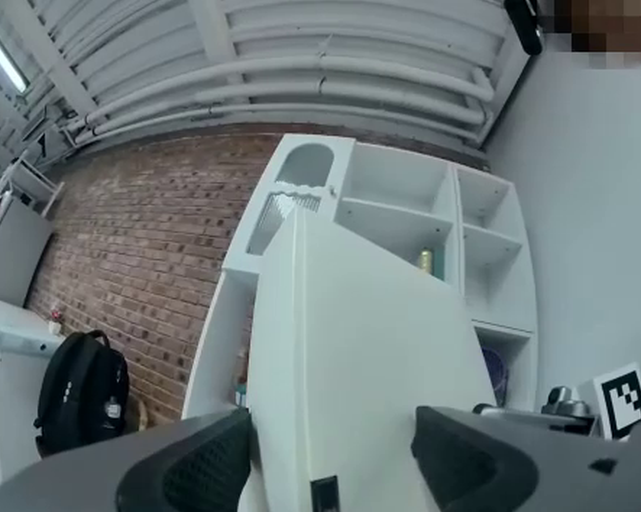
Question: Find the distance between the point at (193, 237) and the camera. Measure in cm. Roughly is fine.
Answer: The depth of the point at (193, 237) is 115 cm.

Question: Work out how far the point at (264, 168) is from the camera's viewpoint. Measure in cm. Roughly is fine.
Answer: The point at (264, 168) appears at a camera distance of 135 cm.

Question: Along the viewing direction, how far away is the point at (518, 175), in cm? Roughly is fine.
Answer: Measured from the camera, the point at (518, 175) is 99 cm away.

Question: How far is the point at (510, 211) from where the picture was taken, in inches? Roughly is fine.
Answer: Looking through the camera, the point at (510, 211) is about 30 in away.

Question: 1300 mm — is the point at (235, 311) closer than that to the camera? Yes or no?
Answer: yes

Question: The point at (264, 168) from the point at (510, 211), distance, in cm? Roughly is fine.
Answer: In the real scene, the point at (264, 168) and the point at (510, 211) are separated by 133 cm, point to point.

